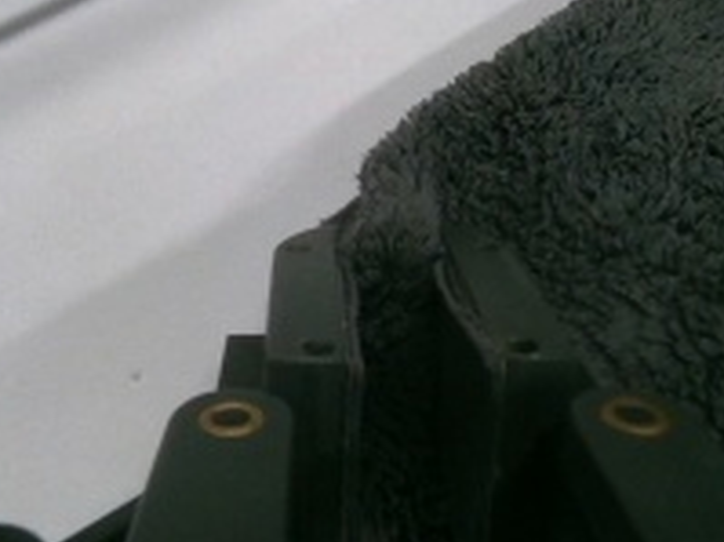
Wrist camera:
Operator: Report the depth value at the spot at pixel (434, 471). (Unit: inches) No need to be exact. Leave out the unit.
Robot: 4
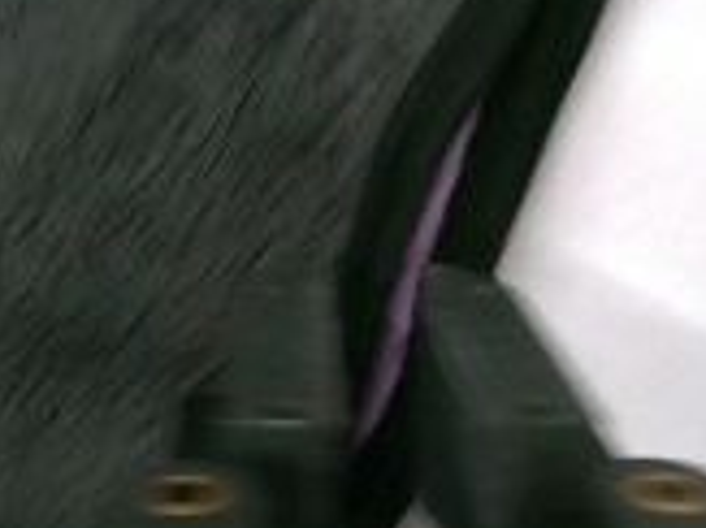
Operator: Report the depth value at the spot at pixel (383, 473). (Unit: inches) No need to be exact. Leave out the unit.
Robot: 4
